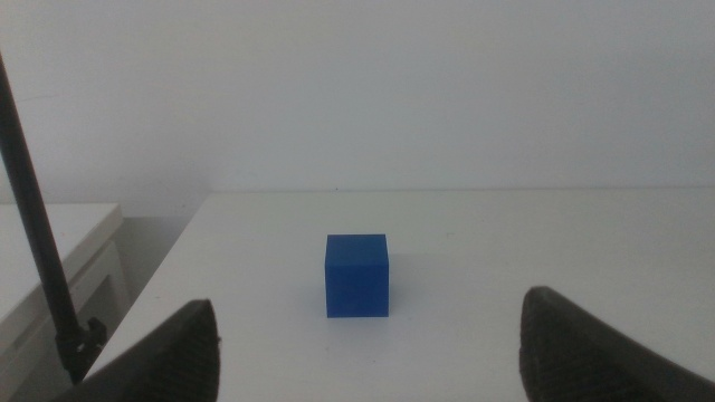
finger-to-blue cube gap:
12 in
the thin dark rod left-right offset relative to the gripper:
left: 11 in
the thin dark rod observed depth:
16 in
